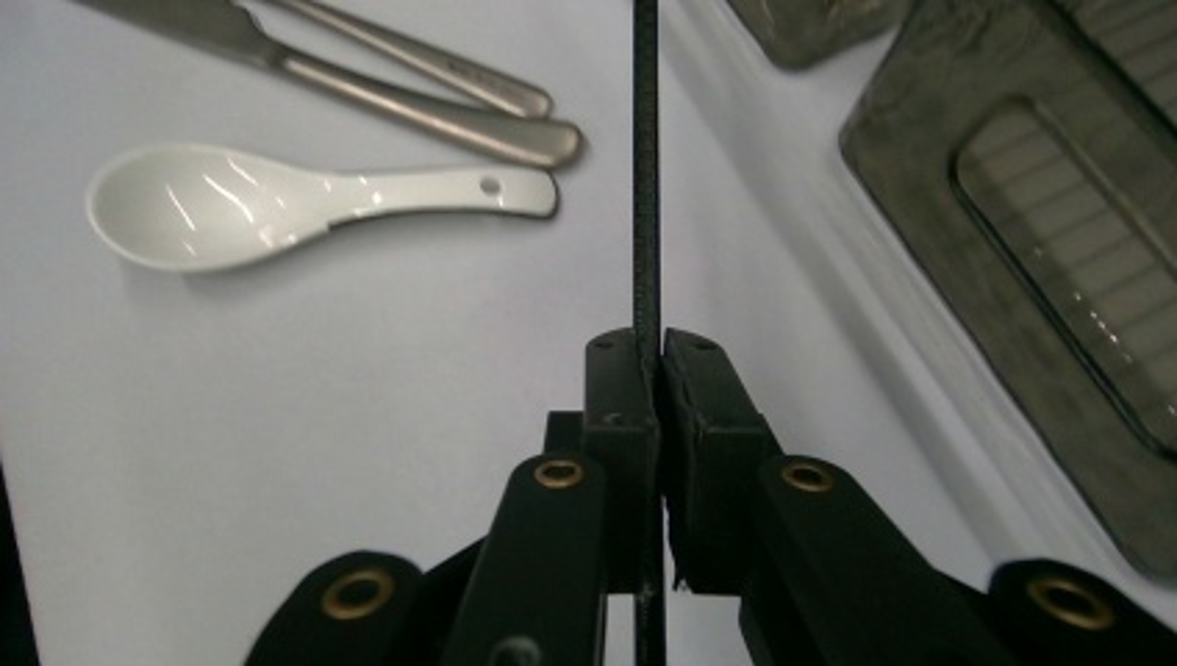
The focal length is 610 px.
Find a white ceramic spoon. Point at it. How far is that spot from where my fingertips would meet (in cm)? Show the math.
Where the fingertips would meet: at (635, 368), depth ≈ 11.2 cm
White ceramic spoon: at (278, 201), depth ≈ 18.3 cm
Ahead = object depth − fingertip depth = 18.3 − 11.2 = 7.1 cm
Right of the fingertips ≈ -10.3 cm
Down from the fingertips ≈ -4.7 cm
Total distance = √(ahead² + right² + down²) = √(7.1² + (-10.3)² + (-4.7)²) = 13.4 cm
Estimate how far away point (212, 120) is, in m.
0.21
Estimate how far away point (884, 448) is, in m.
0.16
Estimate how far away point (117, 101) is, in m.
0.21
